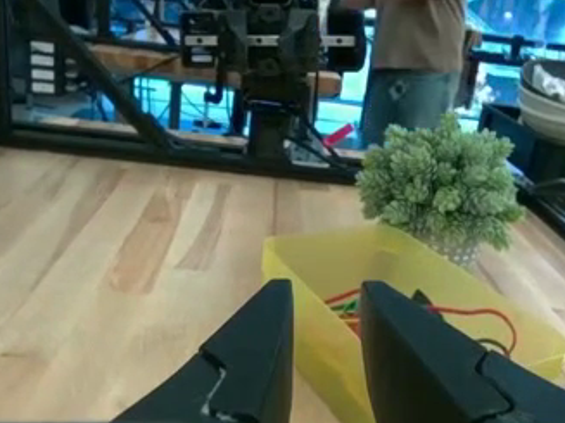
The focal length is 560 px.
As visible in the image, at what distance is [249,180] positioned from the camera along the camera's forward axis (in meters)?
0.739

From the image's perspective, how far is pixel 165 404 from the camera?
0.198 ft

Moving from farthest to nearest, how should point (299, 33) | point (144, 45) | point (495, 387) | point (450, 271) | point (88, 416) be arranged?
point (144, 45)
point (299, 33)
point (450, 271)
point (88, 416)
point (495, 387)

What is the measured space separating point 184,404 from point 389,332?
39 mm

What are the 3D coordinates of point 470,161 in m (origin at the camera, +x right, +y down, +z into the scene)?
(0.160, -0.042, 0.476)

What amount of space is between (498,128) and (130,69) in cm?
106.8

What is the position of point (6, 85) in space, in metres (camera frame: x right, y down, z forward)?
(-0.356, -0.162, 0.724)

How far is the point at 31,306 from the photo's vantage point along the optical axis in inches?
16.23

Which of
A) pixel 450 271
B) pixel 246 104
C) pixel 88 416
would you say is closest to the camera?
pixel 88 416

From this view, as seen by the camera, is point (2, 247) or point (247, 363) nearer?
point (247, 363)

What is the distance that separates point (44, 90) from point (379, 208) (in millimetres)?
1524

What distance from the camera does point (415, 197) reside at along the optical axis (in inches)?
18.44

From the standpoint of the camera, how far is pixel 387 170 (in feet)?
1.647

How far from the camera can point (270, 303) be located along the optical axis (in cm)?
9.2

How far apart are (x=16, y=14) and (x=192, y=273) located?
0.477 meters

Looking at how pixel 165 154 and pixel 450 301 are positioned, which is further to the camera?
pixel 165 154

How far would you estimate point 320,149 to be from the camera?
786 millimetres

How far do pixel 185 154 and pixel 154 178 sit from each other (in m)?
0.075

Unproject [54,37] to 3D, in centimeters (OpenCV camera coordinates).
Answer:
(-29.0, -22.2, 71.8)

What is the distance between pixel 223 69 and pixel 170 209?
161 millimetres

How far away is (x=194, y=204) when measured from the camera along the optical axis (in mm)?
637

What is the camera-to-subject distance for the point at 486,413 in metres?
0.062

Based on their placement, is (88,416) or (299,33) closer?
(88,416)
